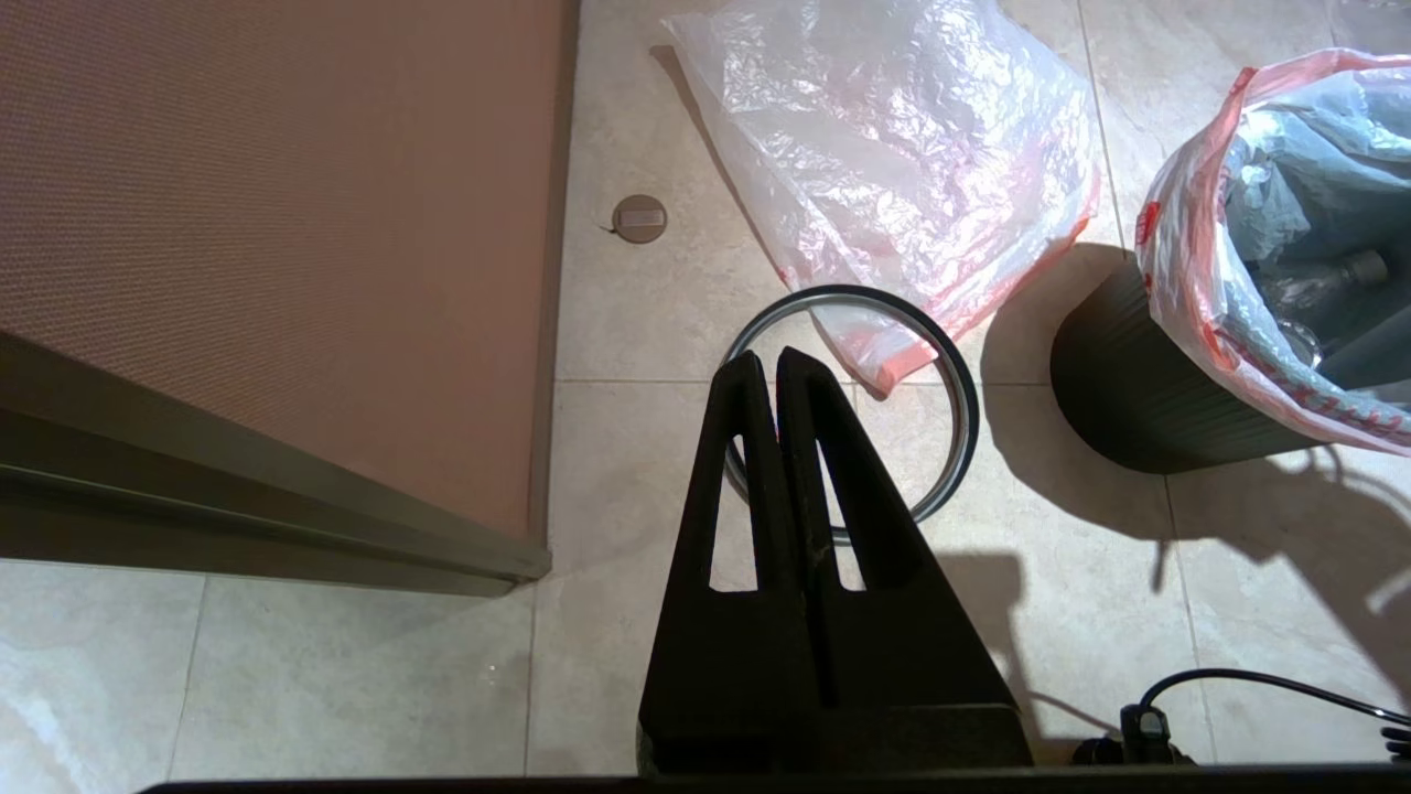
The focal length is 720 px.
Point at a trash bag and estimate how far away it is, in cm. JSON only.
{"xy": [898, 117], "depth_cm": 78.4}
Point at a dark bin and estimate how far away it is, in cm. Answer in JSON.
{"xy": [1153, 415], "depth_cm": 60.1}
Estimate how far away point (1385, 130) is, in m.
0.51
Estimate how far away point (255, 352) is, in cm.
21.9
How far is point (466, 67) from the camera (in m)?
0.43
